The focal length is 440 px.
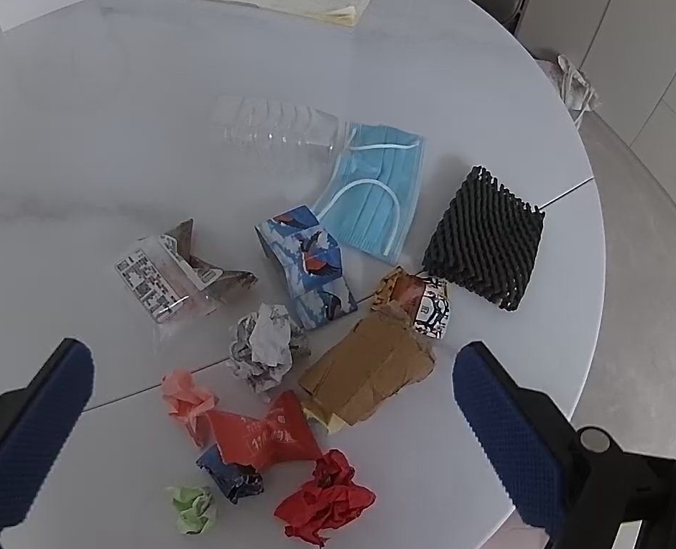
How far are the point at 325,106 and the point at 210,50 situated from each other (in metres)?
0.187

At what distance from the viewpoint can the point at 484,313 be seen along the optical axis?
373 millimetres

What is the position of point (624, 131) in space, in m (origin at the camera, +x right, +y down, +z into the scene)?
(1.300, -0.575, 1.593)

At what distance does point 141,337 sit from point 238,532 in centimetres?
17.1

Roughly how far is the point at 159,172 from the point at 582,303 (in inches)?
17.28

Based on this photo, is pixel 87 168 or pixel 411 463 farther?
pixel 87 168

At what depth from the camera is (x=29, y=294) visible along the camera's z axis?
0.328 metres

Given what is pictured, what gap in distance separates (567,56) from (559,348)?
74.49 inches

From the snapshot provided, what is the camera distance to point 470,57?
0.556 meters

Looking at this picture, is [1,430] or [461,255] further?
[461,255]

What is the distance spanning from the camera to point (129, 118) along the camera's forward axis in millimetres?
438

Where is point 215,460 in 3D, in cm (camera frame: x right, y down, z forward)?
(-7.5, 12.4, 26.4)

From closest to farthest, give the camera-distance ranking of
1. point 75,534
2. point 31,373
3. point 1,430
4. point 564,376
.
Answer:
point 1,430 < point 75,534 < point 31,373 < point 564,376

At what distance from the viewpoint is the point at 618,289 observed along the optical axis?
1292 millimetres

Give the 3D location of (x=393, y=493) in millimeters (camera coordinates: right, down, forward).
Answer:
(45, 160, 296)

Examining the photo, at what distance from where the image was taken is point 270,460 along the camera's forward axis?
0.288m

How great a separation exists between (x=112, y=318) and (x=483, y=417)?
0.317m

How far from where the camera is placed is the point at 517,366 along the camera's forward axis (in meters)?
0.352

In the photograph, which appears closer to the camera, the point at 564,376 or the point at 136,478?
the point at 136,478

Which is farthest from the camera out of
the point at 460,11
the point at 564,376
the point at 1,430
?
the point at 460,11

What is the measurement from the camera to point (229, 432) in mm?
267

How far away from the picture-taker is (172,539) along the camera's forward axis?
0.259m

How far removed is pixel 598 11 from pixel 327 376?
1952 mm
